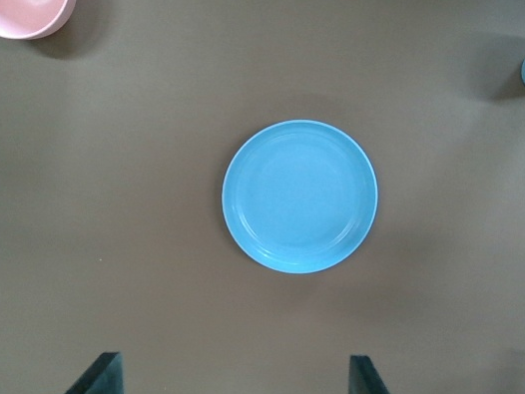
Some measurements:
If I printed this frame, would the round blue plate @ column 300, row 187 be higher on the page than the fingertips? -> Yes.
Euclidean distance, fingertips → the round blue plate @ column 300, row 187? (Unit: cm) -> 36.6cm.
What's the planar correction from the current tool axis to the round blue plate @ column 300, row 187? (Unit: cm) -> Right 6.1cm, up 6.8cm.
